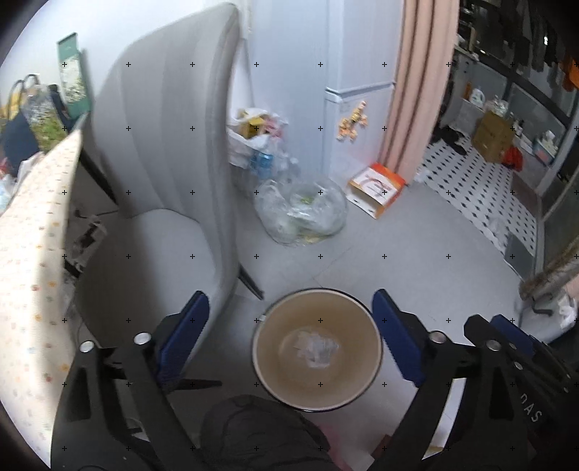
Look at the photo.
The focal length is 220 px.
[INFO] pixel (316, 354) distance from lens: 0.539 m
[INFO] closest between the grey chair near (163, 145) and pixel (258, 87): The grey chair near (163, 145)
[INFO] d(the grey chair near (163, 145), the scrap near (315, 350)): 0.632 m
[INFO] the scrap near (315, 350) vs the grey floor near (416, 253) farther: The grey floor
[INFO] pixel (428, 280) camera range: 0.845 m
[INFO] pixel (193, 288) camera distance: 0.408 m
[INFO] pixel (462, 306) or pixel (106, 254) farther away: Pixel (462, 306)
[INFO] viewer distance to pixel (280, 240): 0.962 m
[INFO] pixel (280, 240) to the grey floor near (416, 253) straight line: 0.645 m
